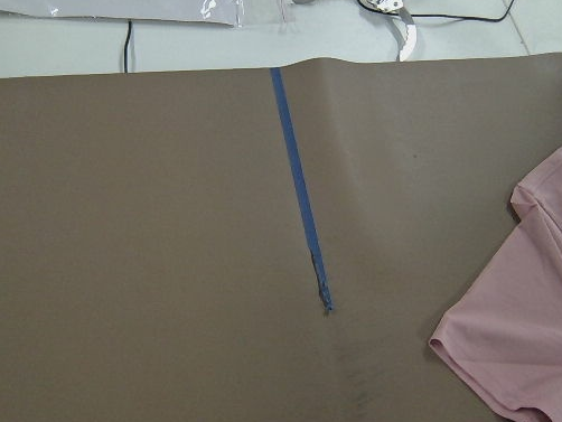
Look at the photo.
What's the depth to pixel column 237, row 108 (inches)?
19.7 in
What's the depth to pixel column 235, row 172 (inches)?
18.5 in
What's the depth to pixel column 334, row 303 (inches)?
17.0 in
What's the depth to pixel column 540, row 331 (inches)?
17.6 in
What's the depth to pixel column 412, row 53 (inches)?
28.0 in
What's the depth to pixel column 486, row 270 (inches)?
18.3 in
